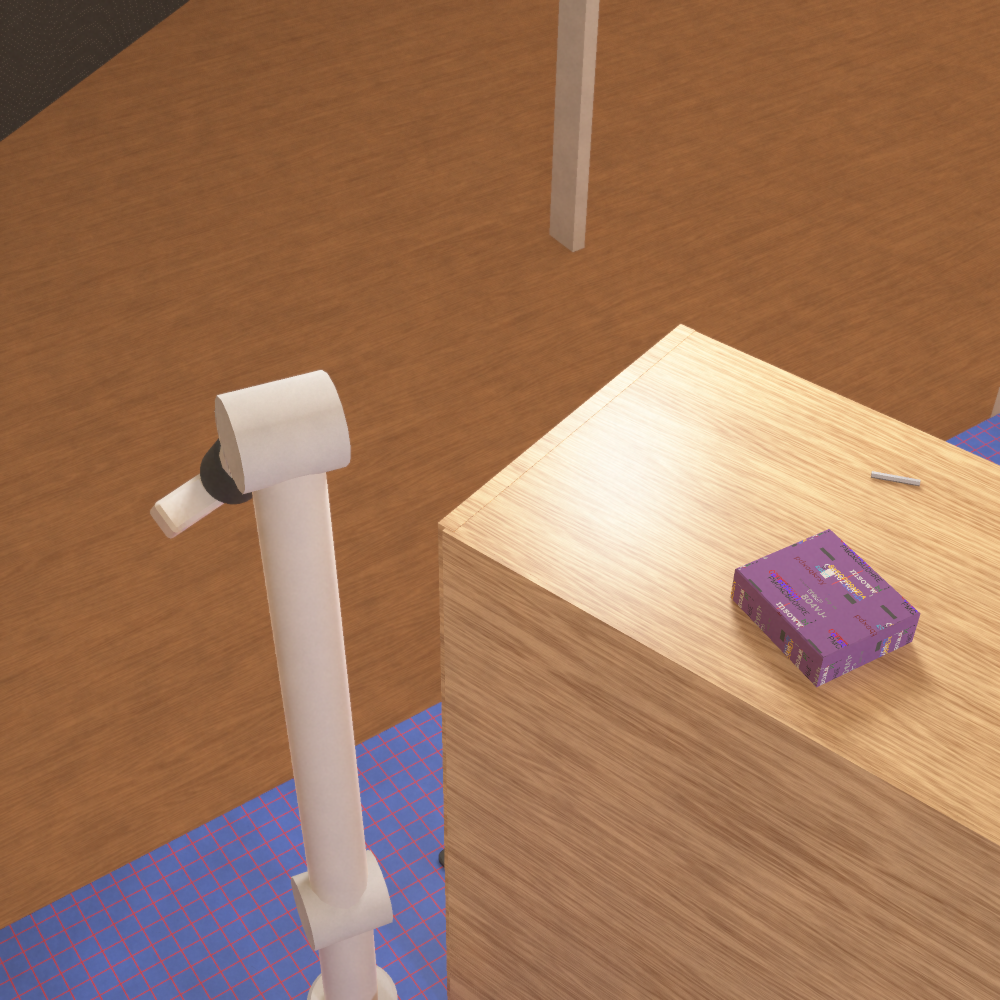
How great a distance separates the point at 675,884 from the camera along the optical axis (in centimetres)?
102.4

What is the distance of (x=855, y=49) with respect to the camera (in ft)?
14.872

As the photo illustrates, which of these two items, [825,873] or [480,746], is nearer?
[825,873]

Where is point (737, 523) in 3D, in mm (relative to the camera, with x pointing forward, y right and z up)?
(984, 158, -16)

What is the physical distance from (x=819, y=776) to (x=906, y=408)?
2.483 m

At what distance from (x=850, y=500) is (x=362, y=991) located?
656mm

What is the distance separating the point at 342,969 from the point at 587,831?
351 mm

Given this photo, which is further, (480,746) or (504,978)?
(504,978)

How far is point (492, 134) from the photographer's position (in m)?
4.103

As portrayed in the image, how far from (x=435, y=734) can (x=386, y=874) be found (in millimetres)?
188

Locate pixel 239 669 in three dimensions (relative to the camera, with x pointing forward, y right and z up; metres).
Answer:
(2.633, -0.465, -0.303)

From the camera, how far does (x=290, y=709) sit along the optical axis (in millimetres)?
1086

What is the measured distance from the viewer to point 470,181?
3.911 meters

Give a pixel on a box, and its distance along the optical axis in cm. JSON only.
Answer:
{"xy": [824, 606], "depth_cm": 89.1}

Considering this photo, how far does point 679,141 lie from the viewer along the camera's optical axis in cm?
408.8

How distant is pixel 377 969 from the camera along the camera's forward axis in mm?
1395

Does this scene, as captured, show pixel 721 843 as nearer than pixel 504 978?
Yes

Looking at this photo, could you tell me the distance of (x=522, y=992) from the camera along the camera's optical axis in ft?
4.171
